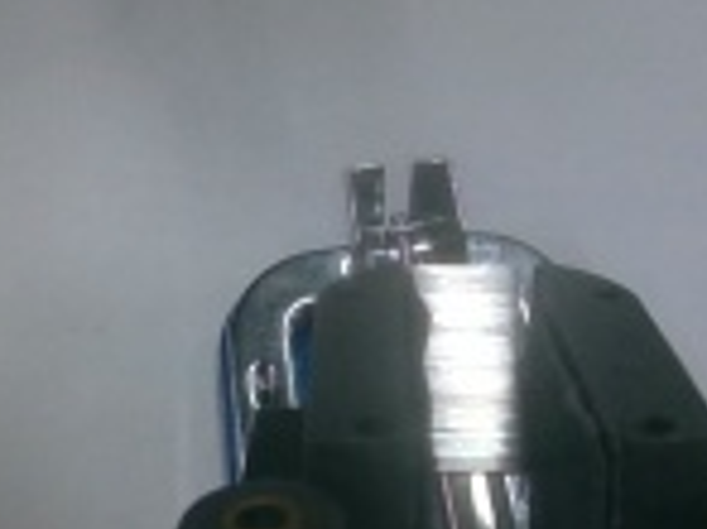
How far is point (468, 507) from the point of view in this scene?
0.300ft

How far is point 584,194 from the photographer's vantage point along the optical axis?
19.1cm

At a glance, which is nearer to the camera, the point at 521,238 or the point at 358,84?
the point at 521,238

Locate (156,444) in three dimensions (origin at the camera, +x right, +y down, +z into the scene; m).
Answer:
(-0.031, 0.029, 0.165)

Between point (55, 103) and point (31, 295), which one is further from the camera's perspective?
point (55, 103)

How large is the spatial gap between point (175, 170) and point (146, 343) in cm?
3.7

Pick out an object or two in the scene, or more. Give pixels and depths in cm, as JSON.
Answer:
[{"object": "staple strip", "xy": [464, 363], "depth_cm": 9.3}]

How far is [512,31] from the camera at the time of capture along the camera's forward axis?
0.21 m

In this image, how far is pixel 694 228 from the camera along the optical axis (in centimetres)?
18.7

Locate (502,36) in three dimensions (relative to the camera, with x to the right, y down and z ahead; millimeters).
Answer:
(30, -47, 214)

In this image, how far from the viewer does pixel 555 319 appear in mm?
91

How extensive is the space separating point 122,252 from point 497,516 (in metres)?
0.11

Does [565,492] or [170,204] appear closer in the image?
[565,492]

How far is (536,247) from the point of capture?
0.18 metres

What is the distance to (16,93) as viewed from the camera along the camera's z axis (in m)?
0.21

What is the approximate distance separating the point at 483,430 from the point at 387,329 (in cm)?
1.3

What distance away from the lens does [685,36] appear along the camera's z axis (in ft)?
0.70

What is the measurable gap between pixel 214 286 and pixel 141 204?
2.3cm
